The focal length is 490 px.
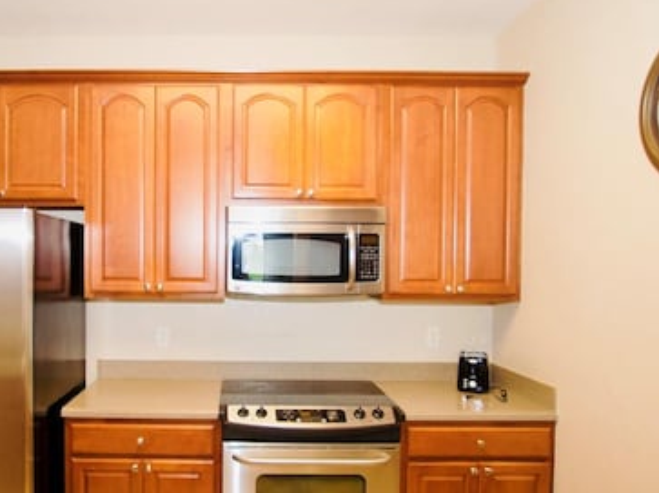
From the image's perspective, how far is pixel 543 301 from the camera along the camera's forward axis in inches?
95.1

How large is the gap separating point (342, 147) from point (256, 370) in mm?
1285

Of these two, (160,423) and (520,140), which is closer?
(160,423)

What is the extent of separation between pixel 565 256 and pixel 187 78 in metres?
1.90

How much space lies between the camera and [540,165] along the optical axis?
245cm

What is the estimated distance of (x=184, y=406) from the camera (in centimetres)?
212

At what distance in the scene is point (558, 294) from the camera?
7.59ft

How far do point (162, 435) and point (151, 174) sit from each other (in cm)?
123

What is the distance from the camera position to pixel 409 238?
2.49 meters

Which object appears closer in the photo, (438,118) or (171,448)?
(171,448)

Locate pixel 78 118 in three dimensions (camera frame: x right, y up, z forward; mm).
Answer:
(-1235, 630, 2240)

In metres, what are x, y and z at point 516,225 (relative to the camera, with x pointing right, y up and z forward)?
(0.90, 0.10, 2.59)

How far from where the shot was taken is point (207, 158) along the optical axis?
2.34 m

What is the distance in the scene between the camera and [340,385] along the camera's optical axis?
2.62 metres

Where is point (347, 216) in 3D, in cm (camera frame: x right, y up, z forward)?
(7, 14, 237)

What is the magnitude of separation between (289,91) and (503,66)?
118cm

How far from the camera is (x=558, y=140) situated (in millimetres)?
2332

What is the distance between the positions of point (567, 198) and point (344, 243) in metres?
0.96

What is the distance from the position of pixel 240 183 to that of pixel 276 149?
0.25m

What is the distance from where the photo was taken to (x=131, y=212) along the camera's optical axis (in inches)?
89.5
